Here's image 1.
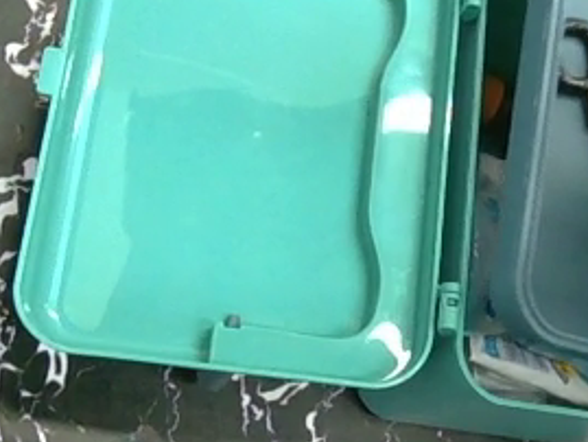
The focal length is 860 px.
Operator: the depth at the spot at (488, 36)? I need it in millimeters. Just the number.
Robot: 410
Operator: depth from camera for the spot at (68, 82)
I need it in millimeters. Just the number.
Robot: 365
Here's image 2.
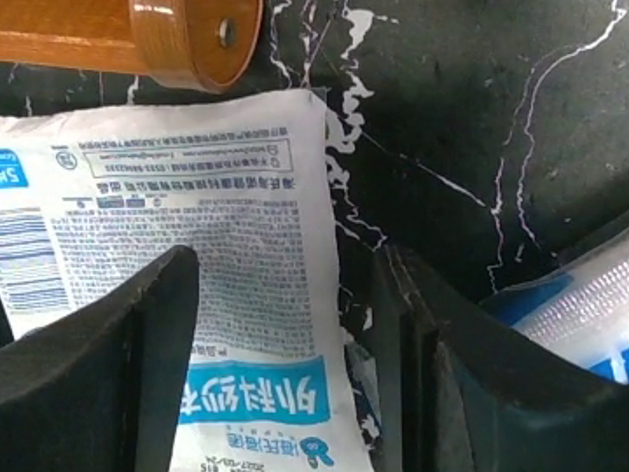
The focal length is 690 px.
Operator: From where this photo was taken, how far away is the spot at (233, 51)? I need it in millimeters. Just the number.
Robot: 137
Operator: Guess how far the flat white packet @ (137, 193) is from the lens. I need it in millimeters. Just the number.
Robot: 151
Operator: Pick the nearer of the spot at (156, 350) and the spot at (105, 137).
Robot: spot at (156, 350)
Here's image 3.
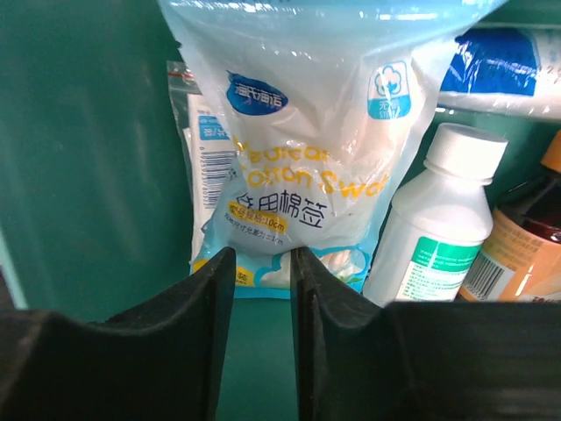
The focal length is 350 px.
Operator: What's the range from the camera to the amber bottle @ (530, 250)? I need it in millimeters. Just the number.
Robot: 147
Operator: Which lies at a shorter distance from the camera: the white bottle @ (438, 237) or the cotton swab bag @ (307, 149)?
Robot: cotton swab bag
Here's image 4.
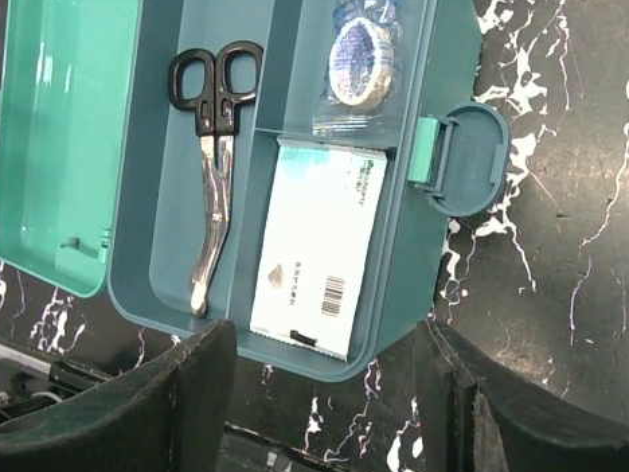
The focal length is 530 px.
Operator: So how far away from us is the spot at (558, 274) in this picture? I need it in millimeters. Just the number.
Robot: 309
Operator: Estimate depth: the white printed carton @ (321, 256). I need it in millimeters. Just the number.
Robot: 257
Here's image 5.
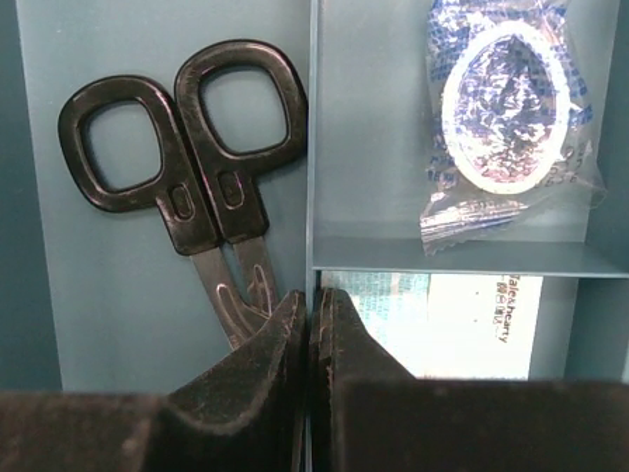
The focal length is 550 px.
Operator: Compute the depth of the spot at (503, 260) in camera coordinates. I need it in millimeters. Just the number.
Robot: 134
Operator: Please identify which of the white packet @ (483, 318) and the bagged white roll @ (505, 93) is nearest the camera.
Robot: bagged white roll
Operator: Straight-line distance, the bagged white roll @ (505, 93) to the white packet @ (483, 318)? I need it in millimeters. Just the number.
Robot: 61
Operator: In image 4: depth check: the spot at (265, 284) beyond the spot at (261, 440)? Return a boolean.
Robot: False
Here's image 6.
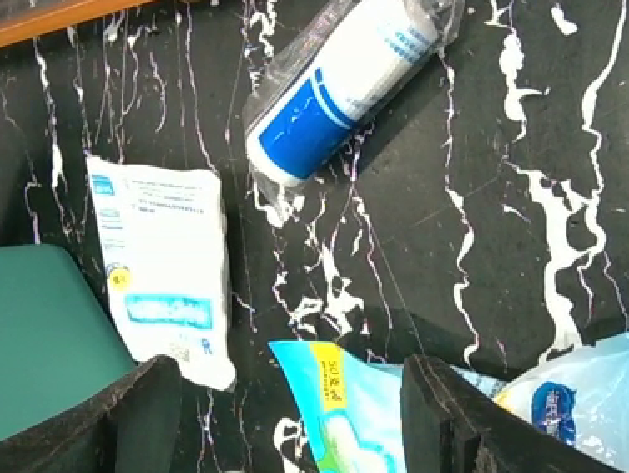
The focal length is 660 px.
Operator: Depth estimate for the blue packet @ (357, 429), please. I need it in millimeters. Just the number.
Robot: 255
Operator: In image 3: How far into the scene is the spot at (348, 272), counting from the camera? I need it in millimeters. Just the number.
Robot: 164
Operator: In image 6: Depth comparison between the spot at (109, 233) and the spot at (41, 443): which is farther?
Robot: spot at (109, 233)
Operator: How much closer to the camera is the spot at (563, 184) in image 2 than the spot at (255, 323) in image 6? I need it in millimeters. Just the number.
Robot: 172
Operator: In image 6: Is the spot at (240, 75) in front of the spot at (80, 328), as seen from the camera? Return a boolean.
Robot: True
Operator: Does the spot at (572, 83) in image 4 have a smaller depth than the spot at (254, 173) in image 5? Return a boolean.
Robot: False
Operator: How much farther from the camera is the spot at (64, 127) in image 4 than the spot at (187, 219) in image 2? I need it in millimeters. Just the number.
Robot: 229
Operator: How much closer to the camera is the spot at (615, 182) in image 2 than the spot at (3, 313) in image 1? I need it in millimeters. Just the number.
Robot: 260
